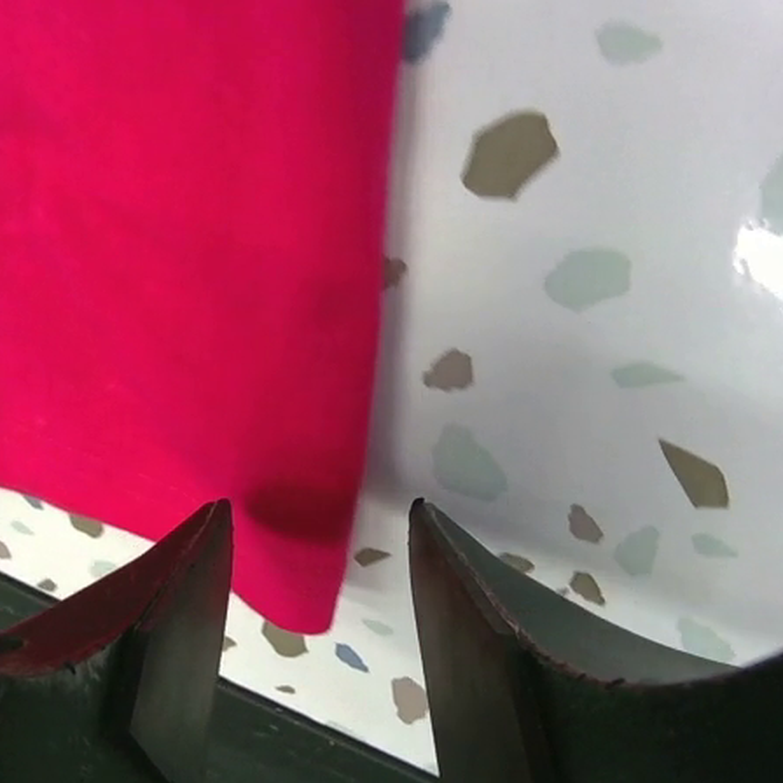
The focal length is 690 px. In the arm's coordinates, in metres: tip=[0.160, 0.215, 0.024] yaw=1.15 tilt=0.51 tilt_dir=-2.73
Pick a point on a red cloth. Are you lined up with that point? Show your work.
Red cloth: pixel (69, 236)
Spot straight below the gripper: (331, 493)
Gap right in the picture ~ -0.061 m
Gap up in the picture ~ 0.051 m
Picture right, in the arm's axes = (cos(yaw), sin(yaw)) = (cos(1.15), sin(1.15)) = (0.408, 0.913)
Picture up, in the arm's axes = (-sin(yaw), cos(yaw)) = (-0.913, 0.408)
Move = gap right * picture right + gap up * picture up = -0.061 * (0.408, 0.913) + 0.051 * (-0.913, 0.408) = (-0.071, -0.035) m
New position = tip + move = (0.160, 0.215) + (-0.071, -0.035) = (0.089, 0.180) m
Length of the move = sqrt((-0.071)**2 + (-0.035)**2) = 0.079 m
Lined up (within 0.02 m)? 0.079 >= 0.02, so no
